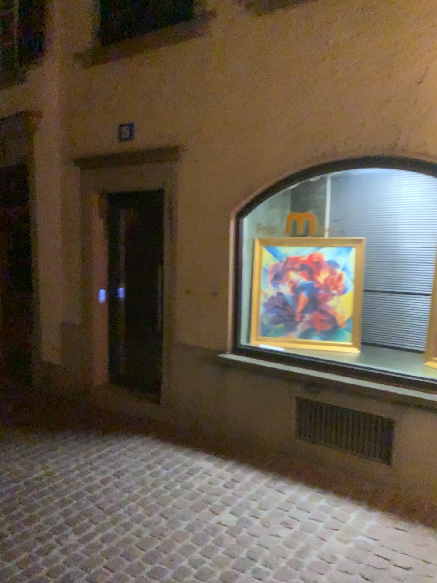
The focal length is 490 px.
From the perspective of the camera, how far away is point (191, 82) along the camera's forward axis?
3.93 m

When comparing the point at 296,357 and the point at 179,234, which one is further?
the point at 179,234

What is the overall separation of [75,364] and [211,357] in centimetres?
170

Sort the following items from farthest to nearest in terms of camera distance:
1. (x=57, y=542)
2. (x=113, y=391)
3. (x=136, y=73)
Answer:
(x=113, y=391) > (x=136, y=73) > (x=57, y=542)

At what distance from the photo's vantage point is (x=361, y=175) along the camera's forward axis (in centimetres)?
407

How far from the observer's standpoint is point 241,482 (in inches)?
127

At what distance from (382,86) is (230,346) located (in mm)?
2146

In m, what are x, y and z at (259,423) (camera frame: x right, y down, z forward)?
(0.32, 1.06, 3.76)

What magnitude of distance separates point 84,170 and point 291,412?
2997mm

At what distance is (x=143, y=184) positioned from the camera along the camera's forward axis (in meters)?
4.31

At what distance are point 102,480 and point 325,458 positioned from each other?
5.07 ft

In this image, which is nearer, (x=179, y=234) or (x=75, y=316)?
(x=179, y=234)

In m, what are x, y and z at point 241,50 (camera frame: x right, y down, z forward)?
(0.18, -1.75, 3.64)

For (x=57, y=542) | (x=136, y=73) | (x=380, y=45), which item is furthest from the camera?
(x=136, y=73)

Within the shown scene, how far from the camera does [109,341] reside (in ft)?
16.3

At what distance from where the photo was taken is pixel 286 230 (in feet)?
11.7

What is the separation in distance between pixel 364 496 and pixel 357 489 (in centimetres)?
7

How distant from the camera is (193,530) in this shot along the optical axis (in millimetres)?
2730

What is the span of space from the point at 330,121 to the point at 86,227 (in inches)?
103

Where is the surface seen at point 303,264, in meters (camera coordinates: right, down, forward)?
(0.70, -0.17, 4.02)

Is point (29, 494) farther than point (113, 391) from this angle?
No

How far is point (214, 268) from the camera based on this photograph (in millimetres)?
3916

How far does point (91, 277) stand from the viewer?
4812mm
